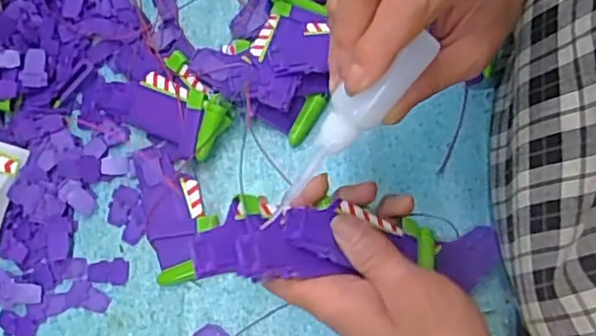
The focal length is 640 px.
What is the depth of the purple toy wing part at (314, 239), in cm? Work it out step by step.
Endpoints: (193, 243), (436, 243)
Actual size: about 12.7 cm
Size in pixels = 436 - 193 = 243 px
Depth = focal length * actual size / size in pixels = 640 * 12.7 / 243 = 33.4 cm
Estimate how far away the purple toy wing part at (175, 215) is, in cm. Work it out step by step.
Endpoints: (161, 147), (188, 281)
Actual size: about 8.9 cm
Size in pixels = sqrt((188 - 161)^2 + (281 - 147)^2) = 137 px
Depth = focal length * actual size / size in pixels = 640 * 8.9 / 137 = 41.6 cm
